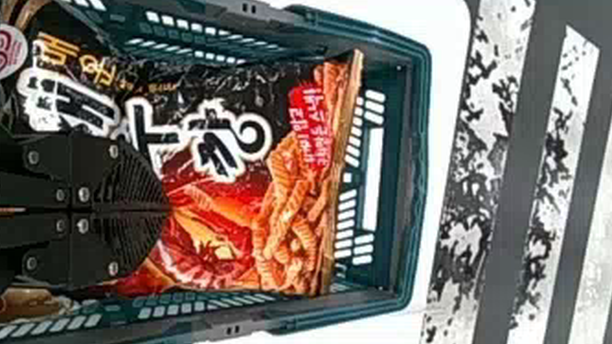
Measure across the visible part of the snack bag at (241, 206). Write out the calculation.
Real span: about 15.2 cm
Opposite edges: (241, 287), (243, 66)
Apparent span = sqrt((243 - 241)^2 + (287 - 66)^2) = 221 px
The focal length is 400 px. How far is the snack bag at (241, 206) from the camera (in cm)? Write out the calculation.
Distance = focal length * real span / apparent span = 400 * 15.2 / 221 = 27.5 cm
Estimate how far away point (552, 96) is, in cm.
210.8
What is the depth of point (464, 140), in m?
1.778
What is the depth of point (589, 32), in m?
2.216
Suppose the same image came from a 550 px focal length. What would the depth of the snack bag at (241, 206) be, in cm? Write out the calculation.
Distance = focal length * real span / apparent span = 550 * 15.2 / 221 = 37.8 cm
